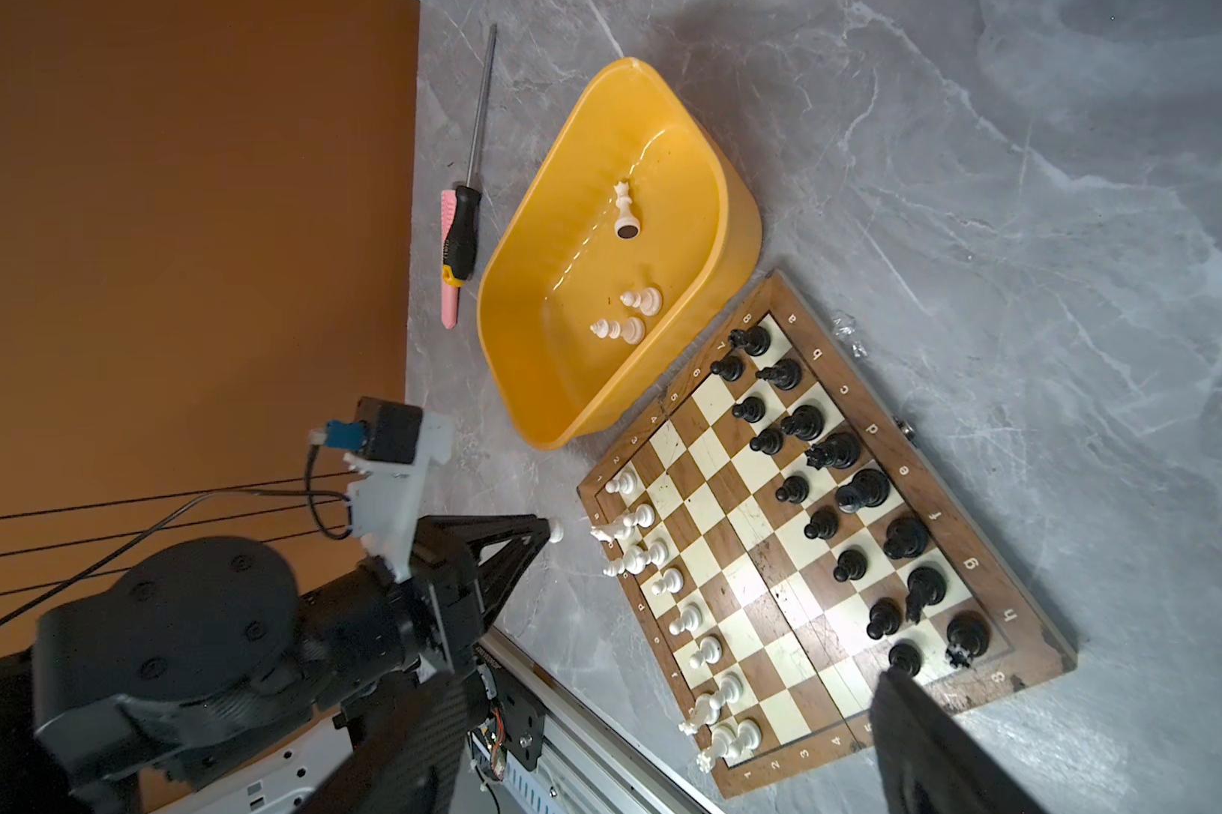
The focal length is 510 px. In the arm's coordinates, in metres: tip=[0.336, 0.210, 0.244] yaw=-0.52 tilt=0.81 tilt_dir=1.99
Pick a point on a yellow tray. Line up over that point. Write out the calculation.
Yellow tray: at (560, 270)
Spot straight below the gripper: (931, 505)
Offset right in the image ≈ -0.303 m
Offset up in the image ≈ 0.157 m
Image right, in the arm's axes = (cos(yaw), sin(yaw)) = (cos(-0.52), sin(-0.52)) = (0.868, -0.497)
Image up, in the arm's axes = (-sin(yaw), cos(yaw)) = (0.497, 0.868)
Move = offset right × image right + offset up × image up = -0.303 × (0.868, -0.497) + 0.157 × (0.497, 0.868) = (-0.185, 0.287) m
New position = tip + move = (0.336, 0.210) + (-0.185, 0.287) = (0.151, 0.497) m
Length of the move = √((-0.185)² + 0.287²) = 0.341 m
Lined up before the move (within 0.02 m)? 0.341 ≥ 0.02, so no
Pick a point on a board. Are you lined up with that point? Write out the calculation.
Board: at (785, 617)
Spot straight below the gripper: (931, 505)
Offset right in the image ≈ -0.082 m
Offset up in the image ≈ -0.077 m
Image right, in the arm's axes = (cos(yaw), sin(yaw)) = (cos(-0.52), sin(-0.52)) = (0.868, -0.497)
Image up, in the arm's axes = (-sin(yaw), cos(yaw)) = (0.497, 0.868)
Move = offset right × image right + offset up × image up = -0.082 × (0.868, -0.497) + (-0.077) × (0.497, 0.868) = (-0.109, -0.026) m
New position = tip + move = (0.336, 0.210) + (-0.109, -0.026) = (0.227, 0.184) m
Length of the move = √((-0.109)² + (-0.026)²) = 0.112 m
Lined up (within 0.02 m)? 0.112 ≥ 0.02, so no
